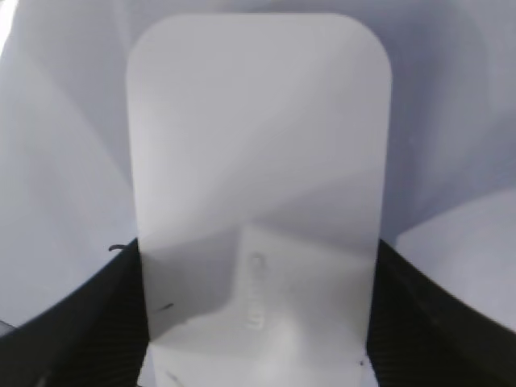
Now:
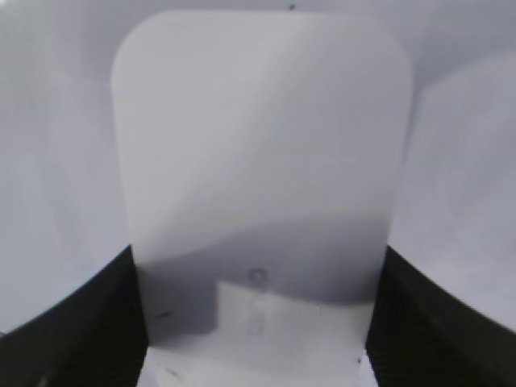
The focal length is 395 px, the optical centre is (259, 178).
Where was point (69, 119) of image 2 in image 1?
out of view
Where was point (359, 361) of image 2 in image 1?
moved
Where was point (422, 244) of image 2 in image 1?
out of view
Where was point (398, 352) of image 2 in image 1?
on the gripper
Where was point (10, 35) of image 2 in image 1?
out of view
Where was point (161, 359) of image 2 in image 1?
moved
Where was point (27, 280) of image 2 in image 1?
[40, 227]
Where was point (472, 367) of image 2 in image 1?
on the gripper
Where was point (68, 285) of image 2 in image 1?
[99, 235]
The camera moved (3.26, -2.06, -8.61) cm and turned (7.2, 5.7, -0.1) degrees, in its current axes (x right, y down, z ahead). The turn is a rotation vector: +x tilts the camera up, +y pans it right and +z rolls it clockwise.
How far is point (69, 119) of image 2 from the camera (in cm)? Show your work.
Same point in image 1: out of view, so can't triangulate
Depth by eye ≈ 19.9 cm
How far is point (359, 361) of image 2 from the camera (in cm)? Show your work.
Same point in image 1: it moved, so can't triangulate
Depth by eye ≈ 11.0 cm
